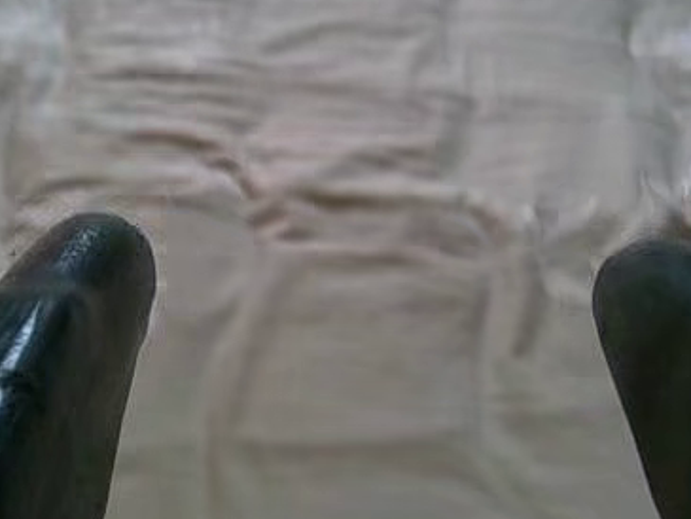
What distance separates the point at <144, 163> from the camera? Tell me briefly. Answer: About 0.455 m from the camera.
What is the direct line distance between the point at <512, 91> and the point at <110, 57>? Tell me briefly. Answer: The distance is about 0.278 m.
Tell me the distance between the point at <243, 304> and the point at <144, 163>. Tell me briefly. Answer: The distance is about 0.119 m.
Range to the point at <400, 374>? Tell me briefly. Answer: The depth is 0.388 m.
Could you estimate how much farther the point at <512, 91> is from the camera than the point at <243, 304>? Tell me briefly. Answer: Looks like 0.121 m.
How far is the point at <110, 57> from me, looking through this camera? Tell me briefly. Answer: That's 0.510 m.
